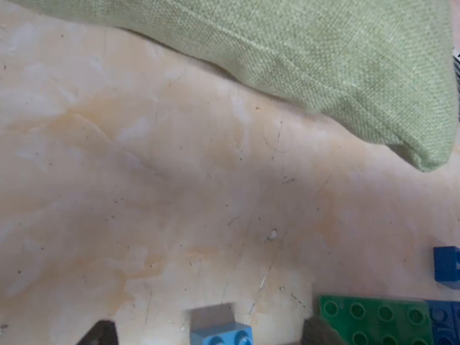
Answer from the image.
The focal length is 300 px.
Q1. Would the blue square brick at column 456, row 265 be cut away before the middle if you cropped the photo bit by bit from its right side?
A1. yes

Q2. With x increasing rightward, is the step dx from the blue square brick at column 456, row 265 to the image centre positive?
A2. no

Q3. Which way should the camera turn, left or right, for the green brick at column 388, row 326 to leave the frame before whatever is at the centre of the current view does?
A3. left

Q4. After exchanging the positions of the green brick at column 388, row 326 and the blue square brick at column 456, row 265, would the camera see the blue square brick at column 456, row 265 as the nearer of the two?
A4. yes

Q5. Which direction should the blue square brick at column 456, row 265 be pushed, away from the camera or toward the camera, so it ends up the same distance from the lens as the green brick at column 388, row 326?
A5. toward the camera

